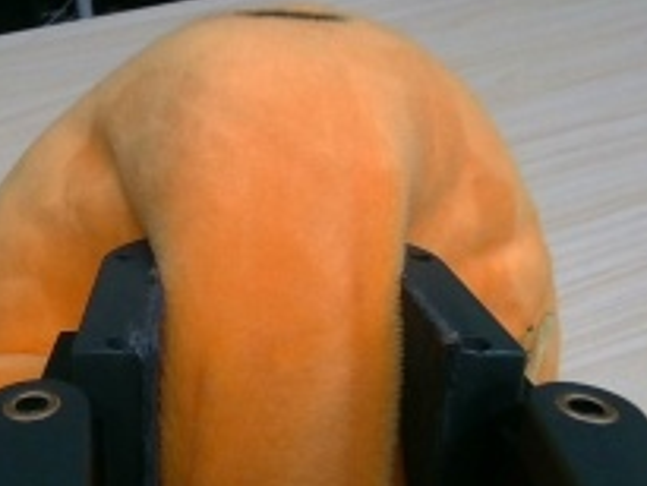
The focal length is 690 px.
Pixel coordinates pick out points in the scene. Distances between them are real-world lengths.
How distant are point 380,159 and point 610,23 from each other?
37.7 centimetres

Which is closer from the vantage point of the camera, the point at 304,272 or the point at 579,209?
the point at 304,272

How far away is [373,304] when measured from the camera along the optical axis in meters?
0.088

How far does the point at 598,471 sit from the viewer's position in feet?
0.211

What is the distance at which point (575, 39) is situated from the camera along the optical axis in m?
0.400

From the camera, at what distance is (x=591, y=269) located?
0.251 m

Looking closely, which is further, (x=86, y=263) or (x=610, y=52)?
(x=610, y=52)

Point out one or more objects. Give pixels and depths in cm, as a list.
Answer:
- plush (279,219): 8.7 cm

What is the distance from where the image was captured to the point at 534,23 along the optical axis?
1.371 ft

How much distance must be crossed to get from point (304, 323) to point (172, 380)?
0.018 m

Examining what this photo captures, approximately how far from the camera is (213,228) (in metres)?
0.086

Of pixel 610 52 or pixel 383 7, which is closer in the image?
pixel 610 52

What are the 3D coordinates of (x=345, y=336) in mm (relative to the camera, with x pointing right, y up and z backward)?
(2, -11, -85)

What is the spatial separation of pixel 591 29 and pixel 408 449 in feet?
1.247

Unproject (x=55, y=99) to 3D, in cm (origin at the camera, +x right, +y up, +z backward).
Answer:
(-13.6, 7.3, -33.0)

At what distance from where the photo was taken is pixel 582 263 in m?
0.254

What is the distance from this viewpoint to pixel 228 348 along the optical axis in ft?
0.273
